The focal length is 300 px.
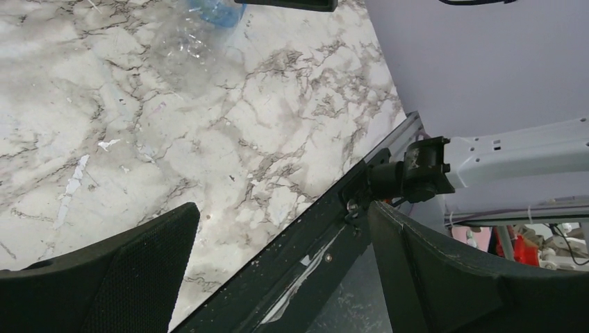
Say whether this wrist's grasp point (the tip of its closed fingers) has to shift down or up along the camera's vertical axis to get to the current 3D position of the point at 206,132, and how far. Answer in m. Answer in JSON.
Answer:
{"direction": "up", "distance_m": 0.061}

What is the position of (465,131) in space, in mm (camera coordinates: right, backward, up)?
(403, -715, 93)

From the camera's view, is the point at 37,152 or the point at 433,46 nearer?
the point at 37,152

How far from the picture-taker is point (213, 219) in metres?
0.324

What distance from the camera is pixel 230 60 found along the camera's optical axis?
37.5cm

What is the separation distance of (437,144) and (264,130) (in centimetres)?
26.8

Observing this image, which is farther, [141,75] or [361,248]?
[361,248]

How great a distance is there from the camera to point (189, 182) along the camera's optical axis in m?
0.311

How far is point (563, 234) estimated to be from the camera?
3.894ft

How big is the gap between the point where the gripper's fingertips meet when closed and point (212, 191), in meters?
0.198

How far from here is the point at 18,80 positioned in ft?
0.744

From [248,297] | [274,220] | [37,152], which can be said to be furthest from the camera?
[274,220]

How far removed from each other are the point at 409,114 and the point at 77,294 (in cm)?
78.9

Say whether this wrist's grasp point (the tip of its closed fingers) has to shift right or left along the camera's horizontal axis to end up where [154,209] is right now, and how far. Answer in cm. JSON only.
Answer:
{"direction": "left", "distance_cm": 12.7}

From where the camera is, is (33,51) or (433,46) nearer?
(33,51)

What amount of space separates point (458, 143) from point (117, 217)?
1.449ft

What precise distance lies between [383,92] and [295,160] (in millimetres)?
341

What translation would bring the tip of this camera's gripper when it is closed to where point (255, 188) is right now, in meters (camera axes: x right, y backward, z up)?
(-0.044, -0.222, -0.004)

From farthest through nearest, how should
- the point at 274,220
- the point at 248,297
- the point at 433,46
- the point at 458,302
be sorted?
the point at 433,46 > the point at 274,220 > the point at 248,297 > the point at 458,302

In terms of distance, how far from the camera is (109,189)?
0.846 ft

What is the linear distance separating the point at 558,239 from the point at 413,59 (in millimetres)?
1051

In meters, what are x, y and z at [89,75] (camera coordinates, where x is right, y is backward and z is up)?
(-0.181, -0.261, 0.083)

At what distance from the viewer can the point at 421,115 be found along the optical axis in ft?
2.494

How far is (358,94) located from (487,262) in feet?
1.781

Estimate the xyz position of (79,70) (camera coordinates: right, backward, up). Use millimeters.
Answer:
(-187, -257, 86)

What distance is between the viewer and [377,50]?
0.679 meters

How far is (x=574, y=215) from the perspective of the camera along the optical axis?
0.615 metres
